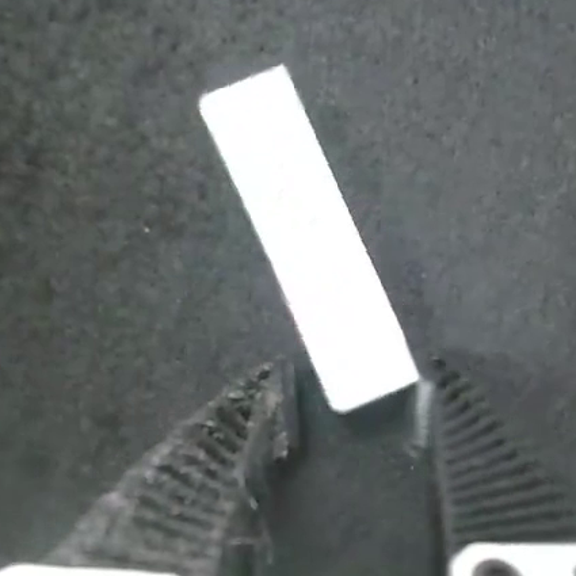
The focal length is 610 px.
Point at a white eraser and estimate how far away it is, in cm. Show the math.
Position in the image: (305, 237)
Edges: (239, 81), (378, 397)
Span in the image = sqrt((378 - 239)**2 + (397 - 81)**2) = 345 px
True span ~ 7.5 cm
Depth = focal length * true span / span in the image = 610 * 7.5 / 345 = 13.3 cm
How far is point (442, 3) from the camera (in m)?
0.14
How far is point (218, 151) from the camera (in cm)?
13.7
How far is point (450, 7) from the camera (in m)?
0.14
